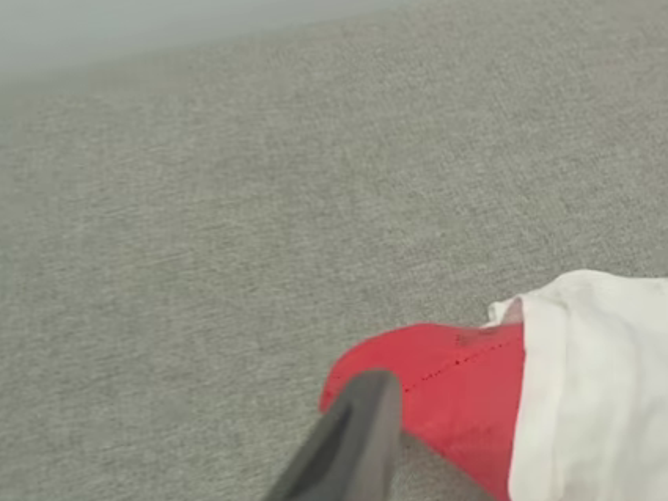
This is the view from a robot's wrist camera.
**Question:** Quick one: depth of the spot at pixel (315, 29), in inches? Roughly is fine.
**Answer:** about 15 inches

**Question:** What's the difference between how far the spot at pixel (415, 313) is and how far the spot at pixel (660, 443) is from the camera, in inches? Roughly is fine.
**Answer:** about 4 inches

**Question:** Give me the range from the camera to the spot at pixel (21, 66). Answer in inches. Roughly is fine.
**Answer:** about 23 inches

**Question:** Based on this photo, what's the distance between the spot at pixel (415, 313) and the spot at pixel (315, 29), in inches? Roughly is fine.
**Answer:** about 7 inches

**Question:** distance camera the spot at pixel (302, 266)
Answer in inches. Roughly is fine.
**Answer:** about 11 inches

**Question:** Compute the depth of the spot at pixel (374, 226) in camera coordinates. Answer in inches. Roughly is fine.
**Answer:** about 11 inches

